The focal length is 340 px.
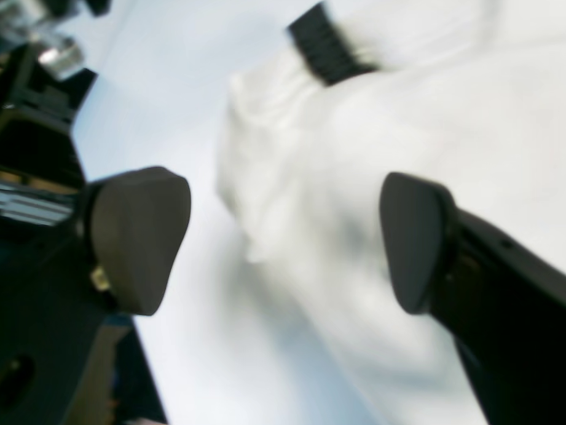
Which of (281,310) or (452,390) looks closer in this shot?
(452,390)

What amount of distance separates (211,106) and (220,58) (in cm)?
7.2

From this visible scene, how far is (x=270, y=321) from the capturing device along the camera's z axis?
265 millimetres

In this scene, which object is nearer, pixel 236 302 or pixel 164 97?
pixel 236 302

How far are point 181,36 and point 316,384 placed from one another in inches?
20.73

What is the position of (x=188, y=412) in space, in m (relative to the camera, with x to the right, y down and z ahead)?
(-0.083, 0.176, 0.293)

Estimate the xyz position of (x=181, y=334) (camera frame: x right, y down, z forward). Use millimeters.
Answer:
(-100, 120, 327)

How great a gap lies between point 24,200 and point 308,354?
81.3cm

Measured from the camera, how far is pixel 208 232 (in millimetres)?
347

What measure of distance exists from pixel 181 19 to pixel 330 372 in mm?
565

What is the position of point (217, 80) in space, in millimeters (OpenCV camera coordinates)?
(-81, -164, 418)

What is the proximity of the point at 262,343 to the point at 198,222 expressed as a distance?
154 millimetres

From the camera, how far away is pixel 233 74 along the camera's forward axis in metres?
0.40

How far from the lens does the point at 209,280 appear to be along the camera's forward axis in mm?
324

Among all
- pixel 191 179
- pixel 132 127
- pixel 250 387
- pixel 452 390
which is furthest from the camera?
pixel 132 127

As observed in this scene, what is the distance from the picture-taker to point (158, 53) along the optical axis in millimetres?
563

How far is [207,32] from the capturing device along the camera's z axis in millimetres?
474

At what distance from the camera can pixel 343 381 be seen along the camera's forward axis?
217 mm

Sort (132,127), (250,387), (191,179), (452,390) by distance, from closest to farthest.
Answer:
1. (452,390)
2. (250,387)
3. (191,179)
4. (132,127)

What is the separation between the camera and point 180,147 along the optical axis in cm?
43.0

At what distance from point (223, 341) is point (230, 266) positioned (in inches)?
2.56

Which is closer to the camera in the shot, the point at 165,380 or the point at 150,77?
the point at 165,380

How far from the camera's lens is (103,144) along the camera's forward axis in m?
0.60
